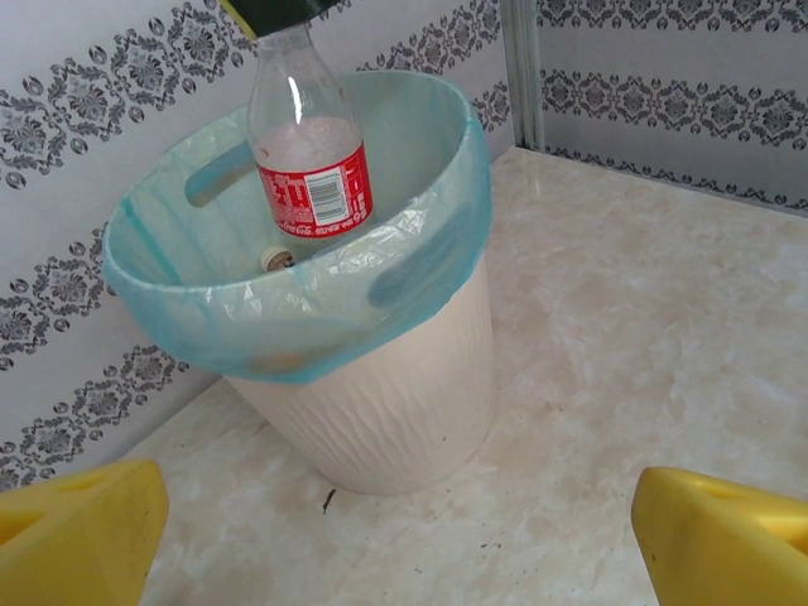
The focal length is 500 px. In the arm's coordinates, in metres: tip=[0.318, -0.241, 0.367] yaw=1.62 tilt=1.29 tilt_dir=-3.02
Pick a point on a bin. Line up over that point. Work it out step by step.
Bin: pixel (368, 418)
Going straight down, the gripper lands: below the image
Error right in the image ~ -0.072 m
Error up in the image ~ 0.163 m
Image right, in the arm's axes = (cos(yaw), sin(yaw)) = (cos(1.62), sin(1.62)) = (-0.049, 0.999)
Image up, in the arm's axes = (-sin(yaw), cos(yaw)) = (-0.999, -0.049)
Move = error right * image right + error up * image up = -0.072 * (-0.049, 0.999) + 0.163 * (-0.999, -0.049) = (-0.159, -0.080) m
New position = tip + move = (0.318, -0.241) + (-0.159, -0.080) = (0.159, -0.321) m
Distance to move = sqrt((-0.159)**2 + (-0.080)**2) = 0.178 m
Lined up already (within 0.02 m)? 0.178 >= 0.02, so no
